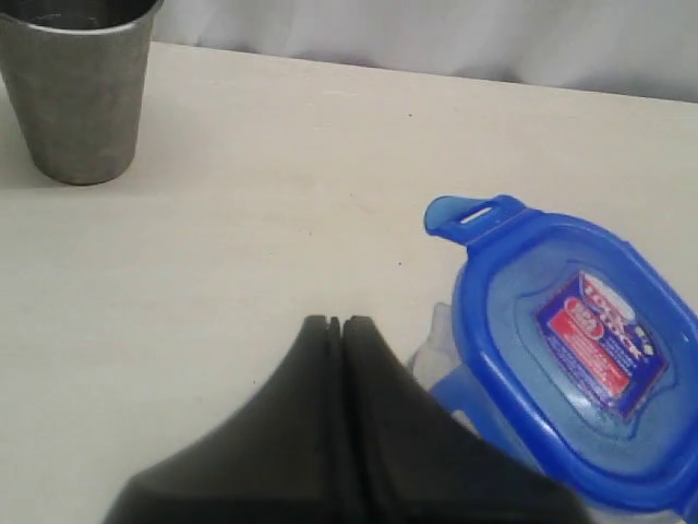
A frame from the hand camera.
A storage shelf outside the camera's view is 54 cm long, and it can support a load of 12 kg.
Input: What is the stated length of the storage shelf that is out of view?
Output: The storage shelf is stated to be 54 cm long.
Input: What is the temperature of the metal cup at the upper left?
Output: It cannot be determined from the photo.
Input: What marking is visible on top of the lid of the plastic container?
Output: The lid bears a printed label with a red area and pale lettering.
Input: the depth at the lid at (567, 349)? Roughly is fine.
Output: 15 cm
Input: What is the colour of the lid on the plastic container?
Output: Bright blue.
